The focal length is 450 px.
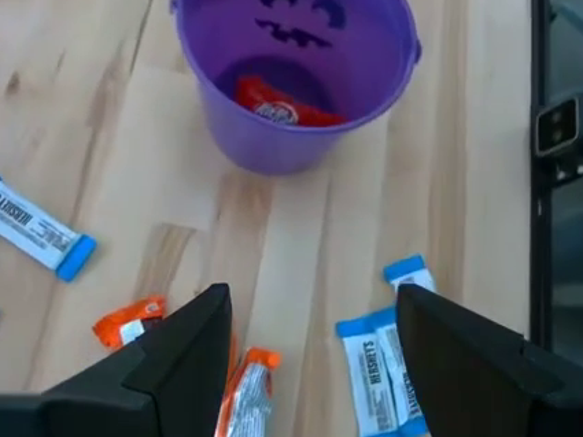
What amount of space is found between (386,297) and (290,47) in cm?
22.1

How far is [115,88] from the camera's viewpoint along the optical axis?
13.79 inches

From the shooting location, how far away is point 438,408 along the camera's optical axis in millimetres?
85

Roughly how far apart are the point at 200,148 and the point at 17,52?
0.163 m

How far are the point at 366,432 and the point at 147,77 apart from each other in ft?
1.052

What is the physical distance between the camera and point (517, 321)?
1.211ft

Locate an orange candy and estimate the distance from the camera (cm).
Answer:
(246,402), 29.6 cm

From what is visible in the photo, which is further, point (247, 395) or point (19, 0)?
point (19, 0)

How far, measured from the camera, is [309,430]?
1.034ft

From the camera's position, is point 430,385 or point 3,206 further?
point 3,206

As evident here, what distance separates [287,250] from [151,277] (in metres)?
0.104

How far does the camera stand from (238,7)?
32.1cm

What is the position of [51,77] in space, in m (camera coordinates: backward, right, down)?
(-0.342, -0.189, -0.111)

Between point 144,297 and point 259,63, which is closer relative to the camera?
point 144,297

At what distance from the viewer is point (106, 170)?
332 mm

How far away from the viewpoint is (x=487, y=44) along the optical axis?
43.8 cm

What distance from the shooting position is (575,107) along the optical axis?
14.63 inches

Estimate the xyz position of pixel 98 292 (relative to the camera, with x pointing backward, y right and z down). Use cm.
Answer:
(-31.0, -13.8, 5.3)
